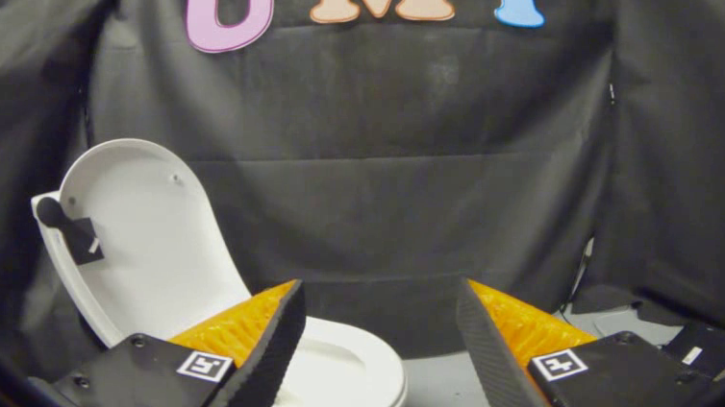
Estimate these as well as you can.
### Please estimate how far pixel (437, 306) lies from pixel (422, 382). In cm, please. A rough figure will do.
around 27 centimeters

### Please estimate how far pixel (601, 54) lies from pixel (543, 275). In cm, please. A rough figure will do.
around 84 centimeters

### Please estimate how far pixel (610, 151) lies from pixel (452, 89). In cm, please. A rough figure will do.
around 61 centimeters

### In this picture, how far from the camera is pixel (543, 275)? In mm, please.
around 859 millimeters

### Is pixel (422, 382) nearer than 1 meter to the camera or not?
yes

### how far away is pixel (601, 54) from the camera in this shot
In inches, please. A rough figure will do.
around 26 inches

